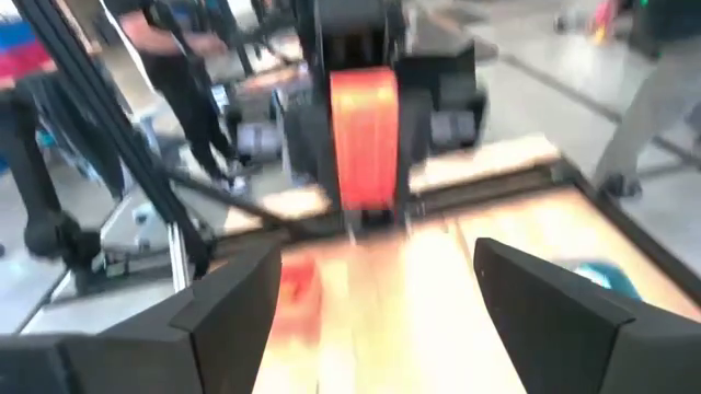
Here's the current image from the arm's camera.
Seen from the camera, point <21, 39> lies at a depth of 111.8 inches.
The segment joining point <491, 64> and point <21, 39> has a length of 163.0 inches.
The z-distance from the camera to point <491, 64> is 137.2 inches.
